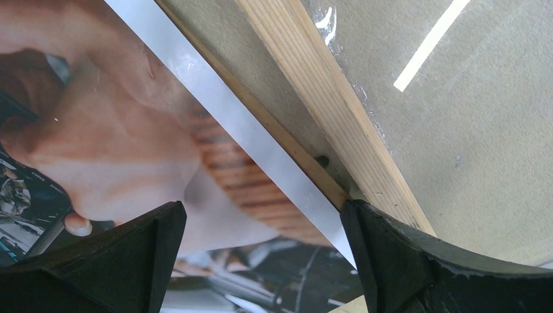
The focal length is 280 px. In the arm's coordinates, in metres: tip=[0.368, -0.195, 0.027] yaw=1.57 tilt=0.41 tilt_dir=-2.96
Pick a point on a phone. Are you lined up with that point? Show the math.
Phone: at (35, 201)
Spot straight below the gripper: (266, 202)
Gap right in the image ≈ -0.134 m
Gap up in the image ≈ -0.006 m
Image right, in the arm's axes = (cos(yaw), sin(yaw)) = (cos(1.57), sin(1.57)) = (0.001, 1.000)
Image up, in the arm's axes = (-sin(yaw), cos(yaw)) = (-1.000, 0.001)
Move = gap right × image right + gap up × image up = -0.134 × (0.001, 1.000) + (-0.006) × (-1.000, 0.001) = (0.006, -0.134) m
Goal = tip + move = (0.368, -0.195) + (0.006, -0.134) = (0.374, -0.329) m
Distance to move = √(0.006² + (-0.134)²) = 0.134 m
Lined up (within 0.02 m)? 0.134 ≥ 0.02, so no
